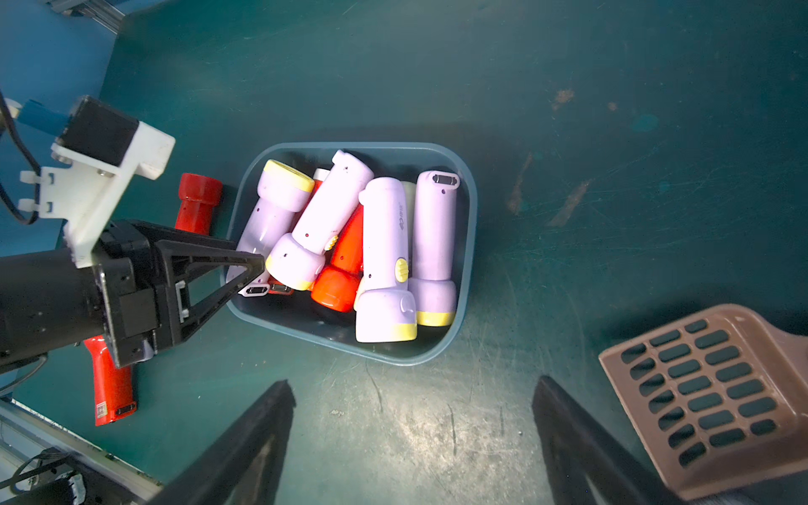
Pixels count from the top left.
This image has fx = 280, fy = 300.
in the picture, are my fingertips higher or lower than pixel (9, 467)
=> Higher.
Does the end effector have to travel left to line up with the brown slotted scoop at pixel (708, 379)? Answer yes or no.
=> No.
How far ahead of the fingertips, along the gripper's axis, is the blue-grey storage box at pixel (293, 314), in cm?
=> Roughly 15.5 cm.
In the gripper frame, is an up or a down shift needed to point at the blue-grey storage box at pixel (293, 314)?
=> Down.
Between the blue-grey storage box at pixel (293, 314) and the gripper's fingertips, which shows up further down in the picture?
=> The gripper's fingertips.
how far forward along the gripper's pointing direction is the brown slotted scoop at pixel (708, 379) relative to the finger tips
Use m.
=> Roughly 0.077 m.
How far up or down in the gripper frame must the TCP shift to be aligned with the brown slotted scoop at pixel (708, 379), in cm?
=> Down: 8.0 cm.
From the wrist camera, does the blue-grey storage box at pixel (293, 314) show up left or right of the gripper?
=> Left.
